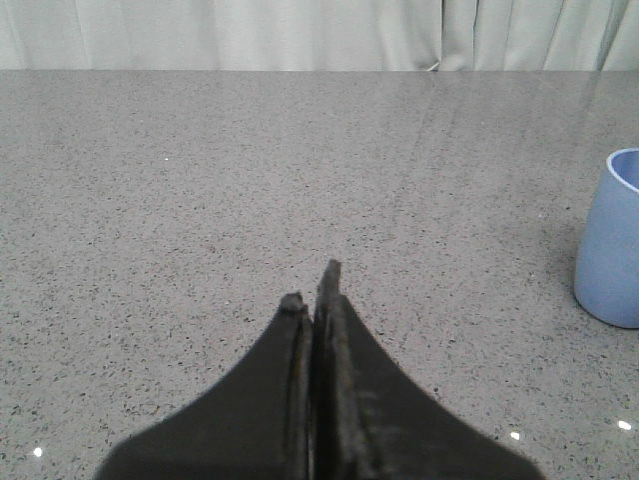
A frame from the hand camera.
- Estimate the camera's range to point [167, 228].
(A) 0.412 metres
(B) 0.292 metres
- (A)
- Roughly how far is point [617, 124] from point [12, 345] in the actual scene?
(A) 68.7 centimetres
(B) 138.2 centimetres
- (A)
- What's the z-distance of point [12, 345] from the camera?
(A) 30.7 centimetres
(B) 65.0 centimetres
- (A)
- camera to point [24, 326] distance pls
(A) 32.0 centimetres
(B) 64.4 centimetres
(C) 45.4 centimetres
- (A)
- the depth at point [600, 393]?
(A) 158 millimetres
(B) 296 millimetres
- (B)
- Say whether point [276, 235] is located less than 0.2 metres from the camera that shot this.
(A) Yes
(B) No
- (B)
